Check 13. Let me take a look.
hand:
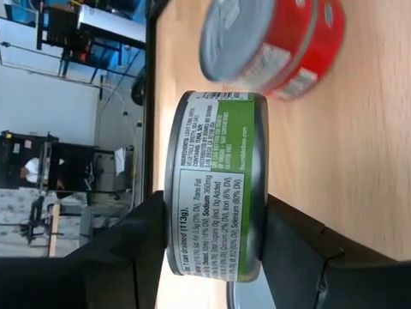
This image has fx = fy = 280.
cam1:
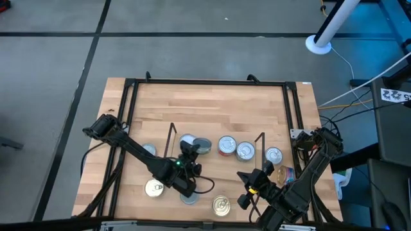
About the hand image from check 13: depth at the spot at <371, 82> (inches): 6.7
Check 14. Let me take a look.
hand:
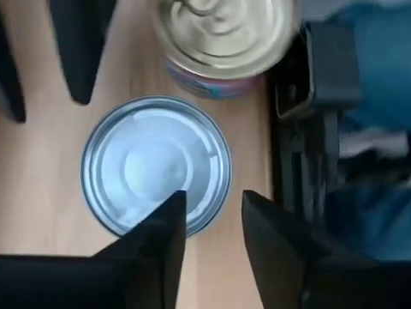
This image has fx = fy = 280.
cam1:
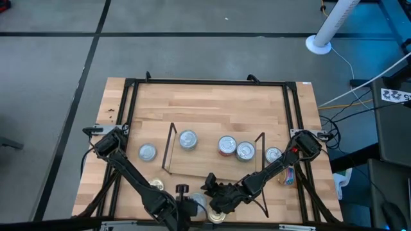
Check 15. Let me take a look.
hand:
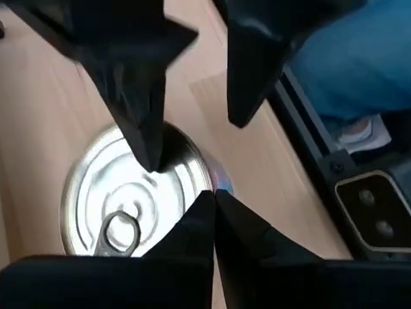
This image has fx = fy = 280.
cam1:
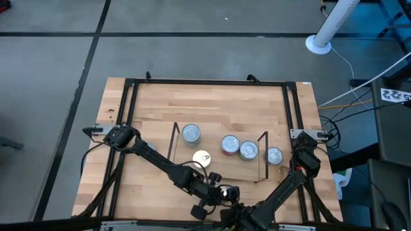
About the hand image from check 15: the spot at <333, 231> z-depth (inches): 7.3
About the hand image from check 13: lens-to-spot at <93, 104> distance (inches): 172.9
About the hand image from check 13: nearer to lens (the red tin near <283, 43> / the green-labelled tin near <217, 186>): green-labelled tin
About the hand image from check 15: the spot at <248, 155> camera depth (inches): 7.6
